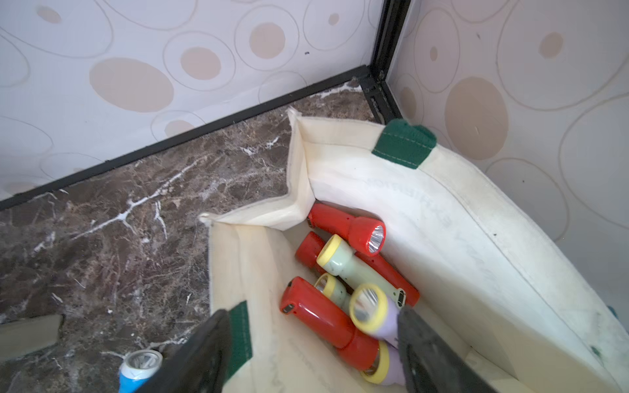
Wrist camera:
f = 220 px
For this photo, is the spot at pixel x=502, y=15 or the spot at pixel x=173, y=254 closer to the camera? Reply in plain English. Comparing the spot at pixel x=502, y=15 and the spot at pixel x=173, y=254, the smaller distance from the camera belongs to the spot at pixel x=502, y=15.
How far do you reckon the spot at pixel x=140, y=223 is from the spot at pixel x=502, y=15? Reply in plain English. The estimated distance from the spot at pixel x=502, y=15 to the spot at pixel x=140, y=223 is 578 millimetres.
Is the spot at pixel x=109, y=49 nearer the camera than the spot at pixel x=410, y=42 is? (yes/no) yes
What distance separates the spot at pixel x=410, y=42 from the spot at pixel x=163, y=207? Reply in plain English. The straight-line distance between the spot at pixel x=410, y=42 and the spot at pixel x=163, y=207 is 510 millimetres.
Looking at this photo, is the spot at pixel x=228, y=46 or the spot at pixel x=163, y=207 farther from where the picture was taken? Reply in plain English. Comparing the spot at pixel x=228, y=46 with the spot at pixel x=163, y=207, the object at greater depth is the spot at pixel x=163, y=207.
